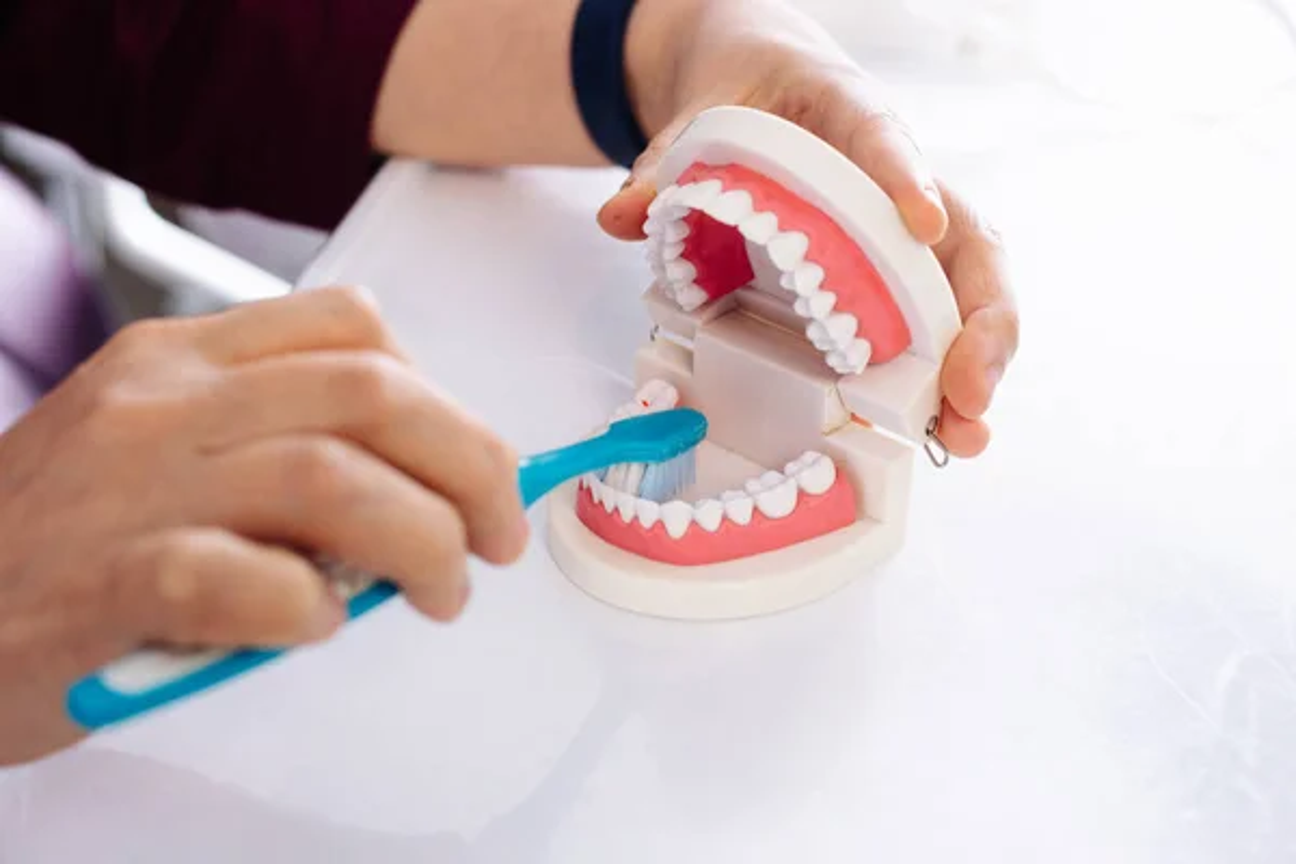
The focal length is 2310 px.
Between the dental jaw model at <770, 381> and the blue toothbrush handle at <219, 668>, the one that comes first in depth is the blue toothbrush handle.
The depth of the spot at pixel <1256, 640> exceeds that of the spot at pixel <420, 463> by 11.0 centimetres.
The scene depth at the toothbrush at <366, 595> is 56.3 centimetres.
